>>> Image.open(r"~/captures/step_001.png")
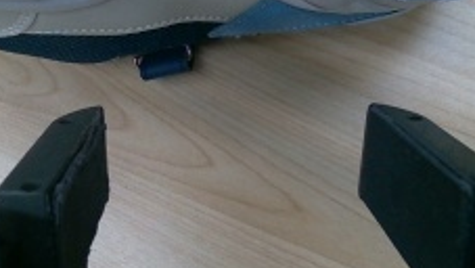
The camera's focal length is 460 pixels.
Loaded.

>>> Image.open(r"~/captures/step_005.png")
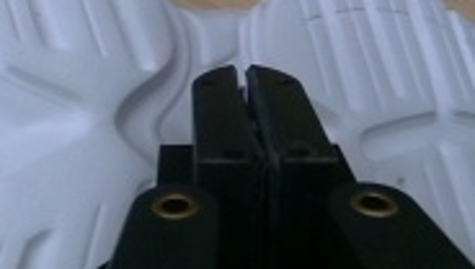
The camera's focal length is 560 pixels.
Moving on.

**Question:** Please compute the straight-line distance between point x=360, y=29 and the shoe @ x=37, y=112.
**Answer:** Roughly 8.9 centimetres.

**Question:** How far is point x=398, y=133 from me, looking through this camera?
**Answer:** Roughly 12.9 centimetres.

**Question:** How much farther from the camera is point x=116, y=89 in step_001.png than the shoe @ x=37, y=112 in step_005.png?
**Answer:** 11.2 centimetres.

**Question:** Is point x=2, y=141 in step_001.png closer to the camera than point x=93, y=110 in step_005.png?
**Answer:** No.

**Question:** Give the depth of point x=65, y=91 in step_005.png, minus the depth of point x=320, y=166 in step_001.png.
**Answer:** -10.5 centimetres.

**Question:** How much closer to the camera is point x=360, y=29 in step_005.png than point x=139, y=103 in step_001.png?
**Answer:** 5.0 centimetres.

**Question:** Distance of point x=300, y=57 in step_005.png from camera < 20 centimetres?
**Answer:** Yes.

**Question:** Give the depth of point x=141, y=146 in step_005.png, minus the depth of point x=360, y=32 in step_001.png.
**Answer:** -10.4 centimetres.

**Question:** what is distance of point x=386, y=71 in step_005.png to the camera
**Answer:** Roughly 13.7 centimetres.

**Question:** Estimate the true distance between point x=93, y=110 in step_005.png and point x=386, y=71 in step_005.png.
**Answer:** Roughly 7.8 centimetres.

